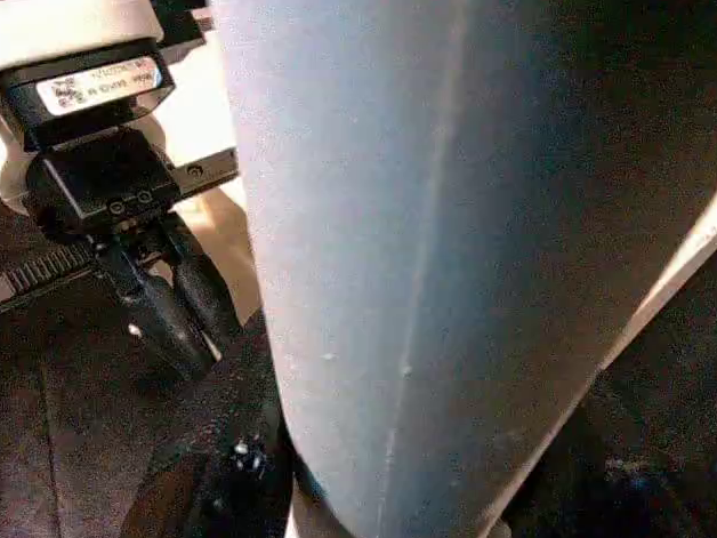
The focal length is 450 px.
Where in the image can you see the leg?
[450,247]

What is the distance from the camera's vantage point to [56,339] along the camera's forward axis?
0.854ft

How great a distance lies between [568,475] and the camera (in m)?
0.07

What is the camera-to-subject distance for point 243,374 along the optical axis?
0.08 m

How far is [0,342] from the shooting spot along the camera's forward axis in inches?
10.19

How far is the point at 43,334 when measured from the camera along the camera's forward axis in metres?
0.26
